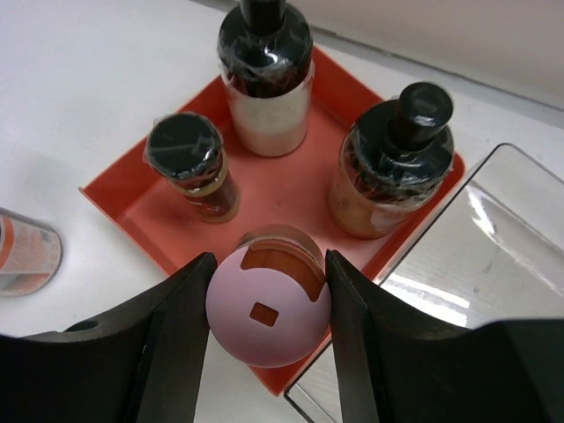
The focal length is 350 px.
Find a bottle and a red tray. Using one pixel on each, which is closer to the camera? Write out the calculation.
Bottle: at (265, 43), depth ~ 19.6 cm
Red tray: at (285, 189), depth ~ 29.4 cm
Depths: 19.6 < 29.4
Closer: bottle
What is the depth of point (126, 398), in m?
0.063
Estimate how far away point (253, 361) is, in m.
0.117
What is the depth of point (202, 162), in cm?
18.9
